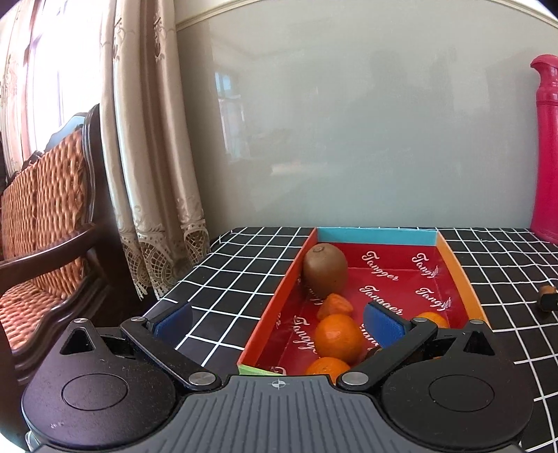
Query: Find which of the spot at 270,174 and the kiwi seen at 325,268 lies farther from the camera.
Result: the spot at 270,174
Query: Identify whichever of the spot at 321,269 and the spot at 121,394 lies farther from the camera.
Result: the spot at 321,269
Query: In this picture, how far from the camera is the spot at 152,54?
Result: 41.9 centimetres
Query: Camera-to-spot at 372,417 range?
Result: 4.5 centimetres
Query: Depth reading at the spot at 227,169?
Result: 57.5 centimetres
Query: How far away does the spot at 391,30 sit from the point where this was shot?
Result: 35.2 centimetres
